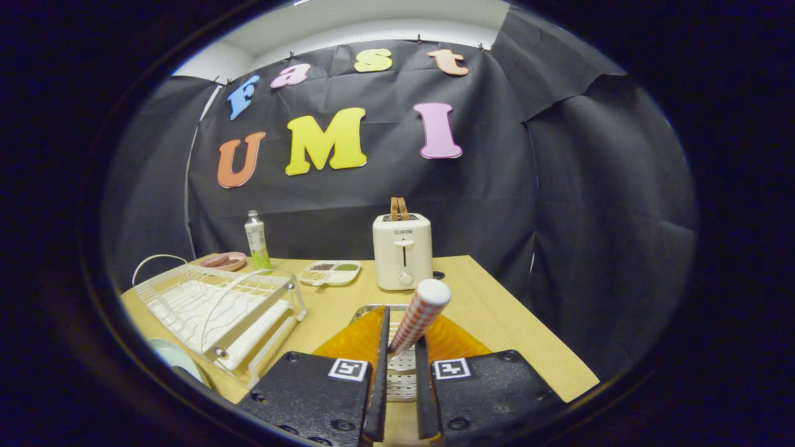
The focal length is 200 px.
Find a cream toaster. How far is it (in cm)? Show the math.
Location: (401, 236)
Edges: (375, 253), (431, 250)
Size in the image = √((431 − 375)² + (253 − 250)²) = 56 px
Real size ≈ 11.4 cm
Depth = focal length × real size / size in the image = 200 × 11.4 / 56 = 40.7 cm
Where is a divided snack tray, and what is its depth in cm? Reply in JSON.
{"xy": [327, 272], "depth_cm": 50.0}
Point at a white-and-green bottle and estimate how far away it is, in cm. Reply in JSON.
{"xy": [255, 227], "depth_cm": 46.2}
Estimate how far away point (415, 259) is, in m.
0.392
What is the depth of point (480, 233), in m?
0.752
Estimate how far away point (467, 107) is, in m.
0.671
